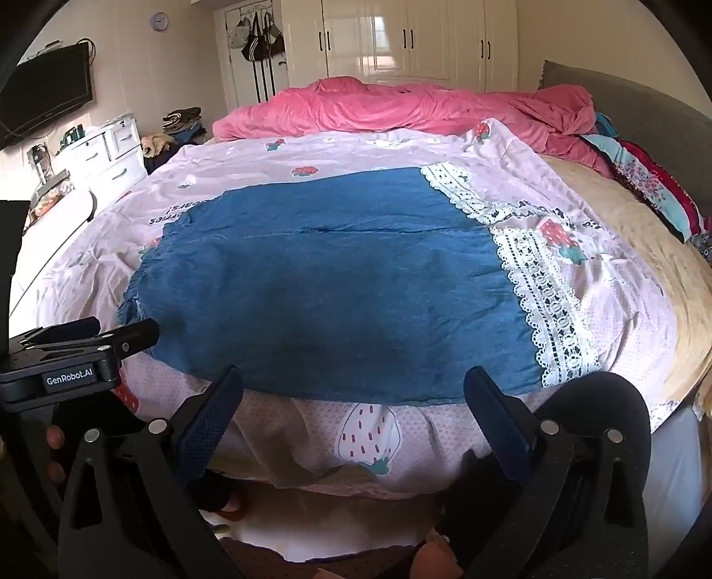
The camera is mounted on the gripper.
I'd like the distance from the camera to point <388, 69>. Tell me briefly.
About 200 cm.

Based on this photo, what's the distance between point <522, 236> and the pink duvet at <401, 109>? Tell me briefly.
Approximately 73 cm.

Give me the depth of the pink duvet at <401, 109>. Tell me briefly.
Estimated at 76 cm.

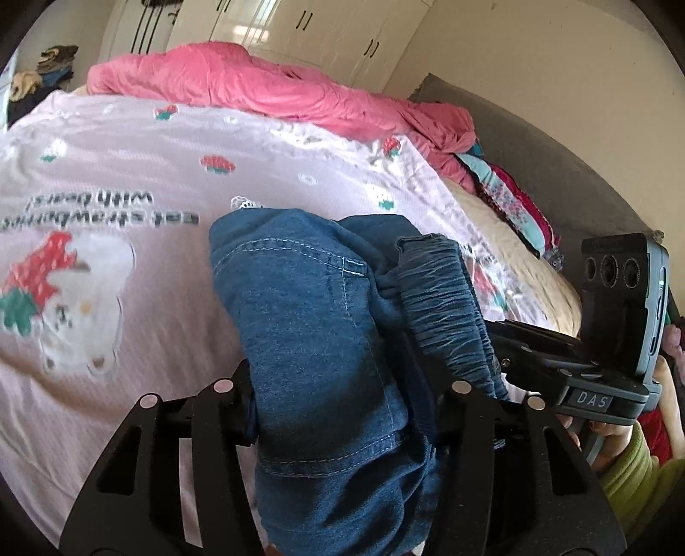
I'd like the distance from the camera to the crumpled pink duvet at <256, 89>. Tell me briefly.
About 61 cm.

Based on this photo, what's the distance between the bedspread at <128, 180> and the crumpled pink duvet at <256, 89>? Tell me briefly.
Approximately 57 cm.

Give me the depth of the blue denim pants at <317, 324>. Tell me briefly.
Estimated at 10 cm.

